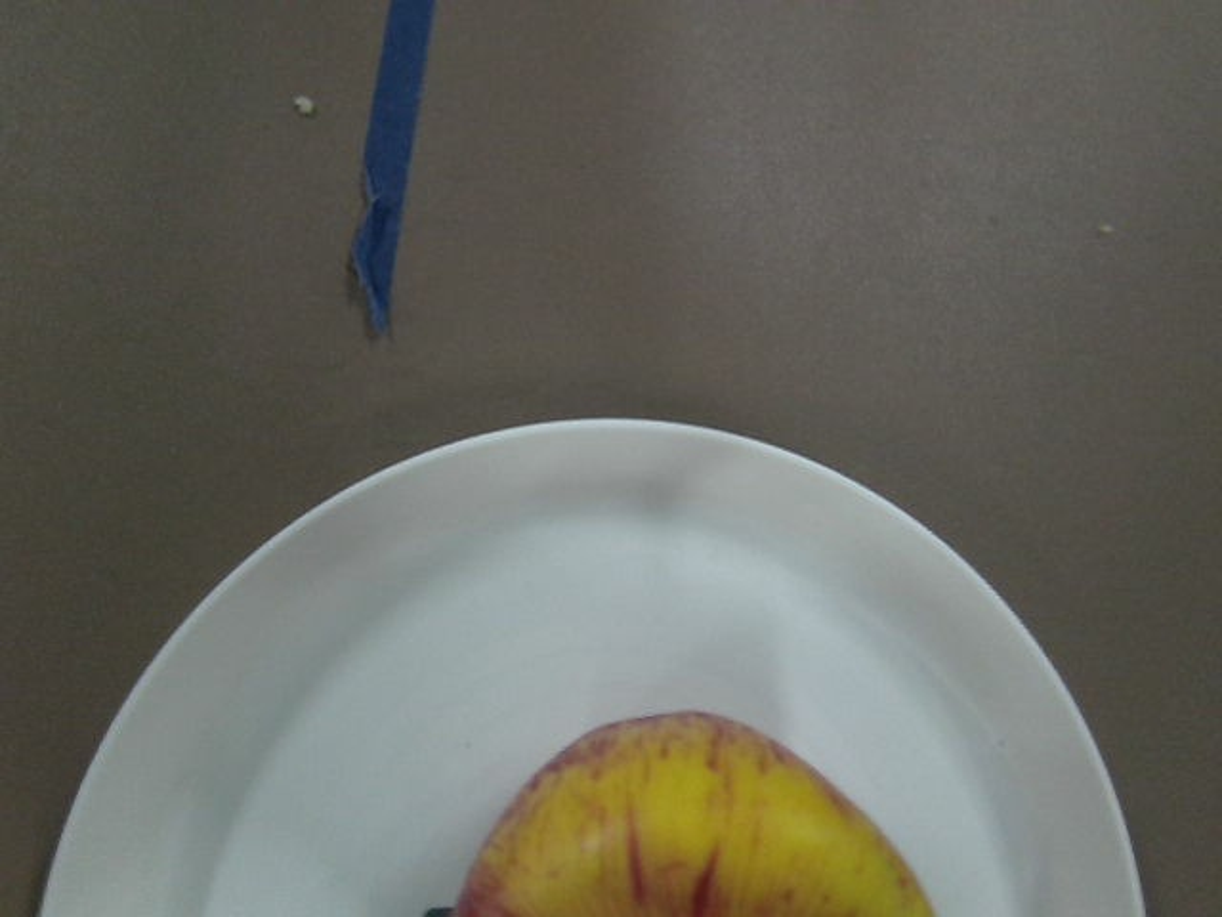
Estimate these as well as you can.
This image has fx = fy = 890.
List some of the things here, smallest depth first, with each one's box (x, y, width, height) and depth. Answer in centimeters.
yellow red apple: [453, 713, 481, 204]; 13.4 cm
white plate: [42, 420, 1102, 497]; 16.1 cm
blue tape strip: [351, 0, 82, 334]; 18.9 cm

